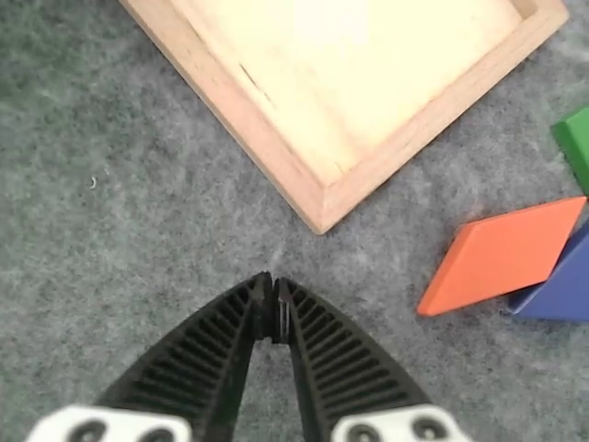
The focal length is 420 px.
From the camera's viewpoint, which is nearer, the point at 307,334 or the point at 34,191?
the point at 307,334

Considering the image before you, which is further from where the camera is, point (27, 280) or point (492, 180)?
point (492, 180)

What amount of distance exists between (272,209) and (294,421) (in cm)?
6.9

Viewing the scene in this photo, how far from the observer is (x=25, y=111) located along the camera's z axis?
0.420 ft

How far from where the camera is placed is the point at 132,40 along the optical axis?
134mm

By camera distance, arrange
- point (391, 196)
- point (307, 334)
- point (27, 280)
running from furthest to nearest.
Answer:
point (391, 196), point (27, 280), point (307, 334)

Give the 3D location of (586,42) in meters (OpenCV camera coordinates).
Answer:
(0.116, -0.068, 0.163)

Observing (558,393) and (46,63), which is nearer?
(46,63)

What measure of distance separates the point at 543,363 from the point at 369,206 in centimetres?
8.6

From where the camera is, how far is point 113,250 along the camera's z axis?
13.0 centimetres

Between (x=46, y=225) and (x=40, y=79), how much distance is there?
0.147ft

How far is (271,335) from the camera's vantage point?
0.401ft

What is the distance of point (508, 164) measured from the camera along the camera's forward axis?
15.4 cm

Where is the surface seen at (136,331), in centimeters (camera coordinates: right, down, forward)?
(-4.8, 3.6, 13.0)

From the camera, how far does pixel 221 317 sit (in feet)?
0.349

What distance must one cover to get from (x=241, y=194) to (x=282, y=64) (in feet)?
0.150

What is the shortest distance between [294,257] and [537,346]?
95 mm

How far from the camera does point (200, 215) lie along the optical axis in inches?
5.30

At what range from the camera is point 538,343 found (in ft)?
0.500

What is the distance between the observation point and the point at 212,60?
0.436ft

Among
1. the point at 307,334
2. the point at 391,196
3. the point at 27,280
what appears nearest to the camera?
the point at 307,334

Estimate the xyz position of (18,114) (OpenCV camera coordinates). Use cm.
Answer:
(-8.3, -3.1, 12.8)

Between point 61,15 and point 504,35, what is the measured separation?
0.152 meters
